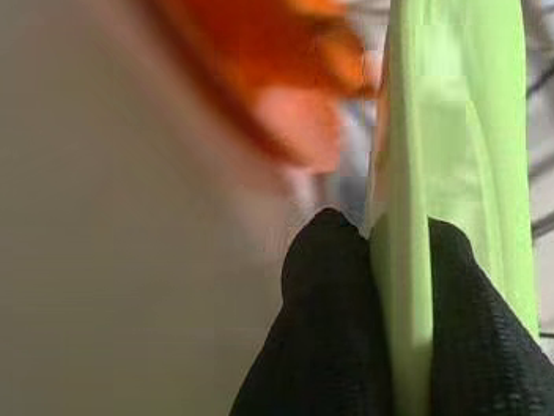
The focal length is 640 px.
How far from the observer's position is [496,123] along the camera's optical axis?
201 millimetres

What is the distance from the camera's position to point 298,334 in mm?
67

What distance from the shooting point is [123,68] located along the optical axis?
246 millimetres

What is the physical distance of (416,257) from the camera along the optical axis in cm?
7.2

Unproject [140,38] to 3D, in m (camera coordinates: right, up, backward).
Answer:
(-0.057, 0.070, -0.272)

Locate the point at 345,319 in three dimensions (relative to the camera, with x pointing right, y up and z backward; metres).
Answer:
(0.007, -0.012, -0.066)

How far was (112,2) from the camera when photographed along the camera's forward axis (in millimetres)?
266

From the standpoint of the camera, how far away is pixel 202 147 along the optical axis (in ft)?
0.887

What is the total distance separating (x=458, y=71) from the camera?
18.1cm

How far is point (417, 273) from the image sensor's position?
7.1 cm

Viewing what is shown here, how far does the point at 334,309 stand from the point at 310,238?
16 millimetres

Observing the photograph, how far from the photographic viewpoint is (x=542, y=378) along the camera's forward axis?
0.198 ft

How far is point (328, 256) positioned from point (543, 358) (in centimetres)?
2.6

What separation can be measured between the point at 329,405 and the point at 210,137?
0.751ft

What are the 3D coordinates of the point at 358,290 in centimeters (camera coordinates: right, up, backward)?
(0.9, -0.9, -7.1)
